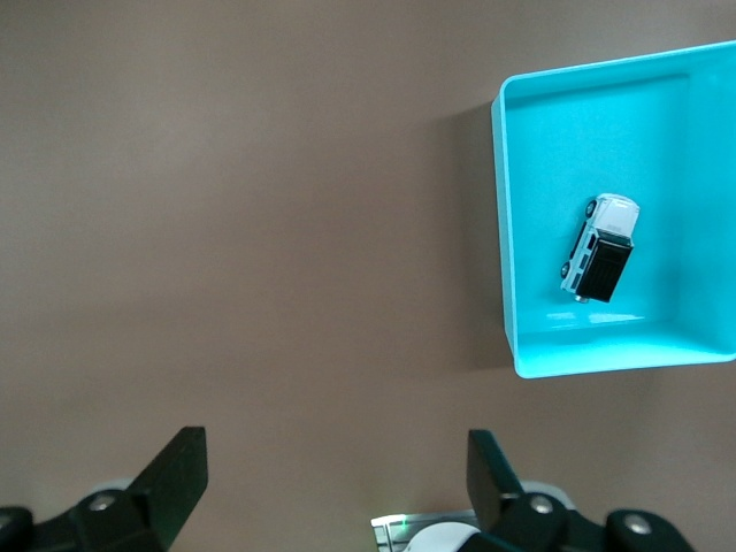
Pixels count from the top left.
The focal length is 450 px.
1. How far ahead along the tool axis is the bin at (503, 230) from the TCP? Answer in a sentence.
That'd be 35.7 cm.
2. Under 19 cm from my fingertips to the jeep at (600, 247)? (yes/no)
No.
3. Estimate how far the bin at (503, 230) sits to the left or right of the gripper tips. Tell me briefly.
Maybe 16.6 cm right.
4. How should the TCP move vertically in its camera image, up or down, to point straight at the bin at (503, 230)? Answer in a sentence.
Go up to aim at the bin at (503, 230).
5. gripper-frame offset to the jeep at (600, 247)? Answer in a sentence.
It's 27.6 cm right, 5.4 cm up and 34.6 cm forward.
